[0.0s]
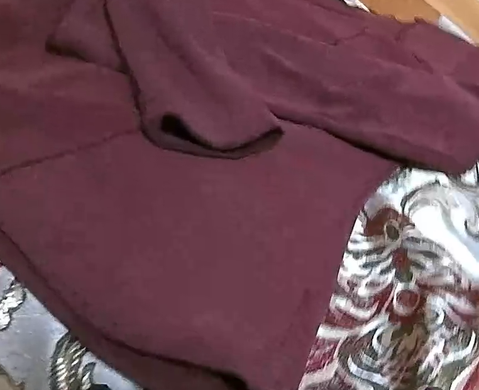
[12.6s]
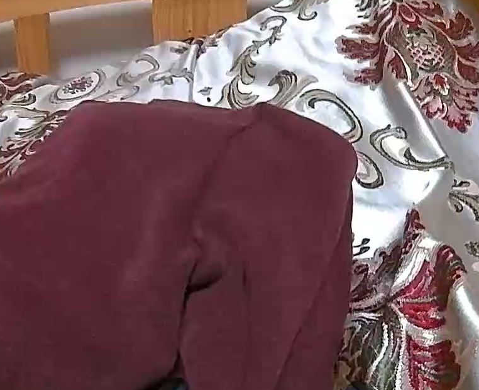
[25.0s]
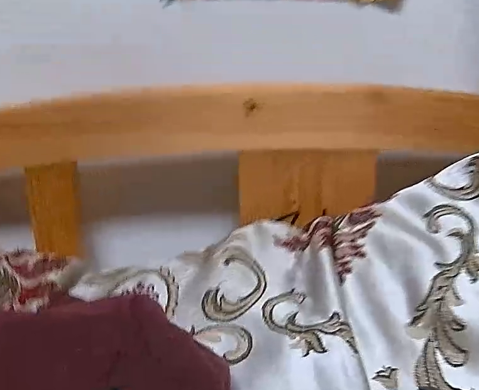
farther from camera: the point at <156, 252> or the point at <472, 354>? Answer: The point at <156, 252>
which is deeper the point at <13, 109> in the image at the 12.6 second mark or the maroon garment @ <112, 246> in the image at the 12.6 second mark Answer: The point at <13, 109> in the image at the 12.6 second mark
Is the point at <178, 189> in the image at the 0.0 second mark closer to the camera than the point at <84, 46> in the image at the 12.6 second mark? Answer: Yes
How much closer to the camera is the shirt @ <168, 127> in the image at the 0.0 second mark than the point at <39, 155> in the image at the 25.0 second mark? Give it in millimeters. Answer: 116mm
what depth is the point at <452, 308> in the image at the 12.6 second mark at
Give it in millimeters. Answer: 147mm
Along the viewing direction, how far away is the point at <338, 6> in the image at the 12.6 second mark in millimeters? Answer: 427mm
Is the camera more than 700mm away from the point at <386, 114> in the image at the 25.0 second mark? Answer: No
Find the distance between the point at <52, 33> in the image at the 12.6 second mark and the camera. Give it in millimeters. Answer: 577mm
